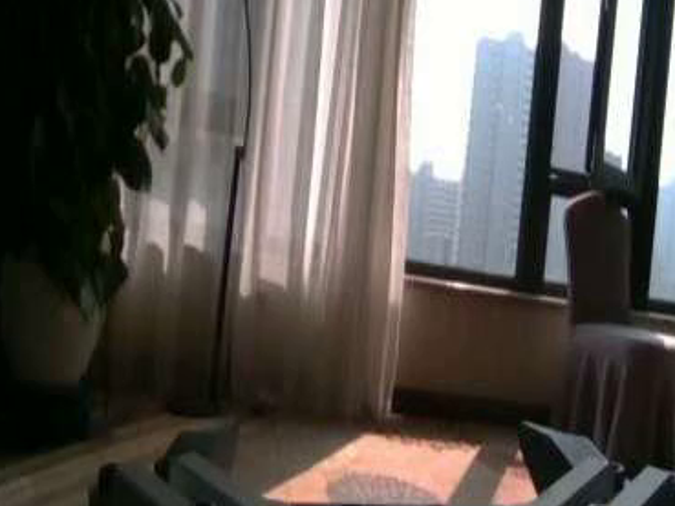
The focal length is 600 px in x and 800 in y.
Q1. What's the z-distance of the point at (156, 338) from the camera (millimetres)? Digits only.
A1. 2471

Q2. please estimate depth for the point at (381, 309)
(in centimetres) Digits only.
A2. 256.0

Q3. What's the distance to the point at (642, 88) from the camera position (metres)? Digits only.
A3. 3.005

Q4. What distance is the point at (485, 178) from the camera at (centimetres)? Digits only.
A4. 292.6

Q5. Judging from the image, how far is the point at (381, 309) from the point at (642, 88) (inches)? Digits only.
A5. 65.8

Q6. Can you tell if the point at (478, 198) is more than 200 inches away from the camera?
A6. No

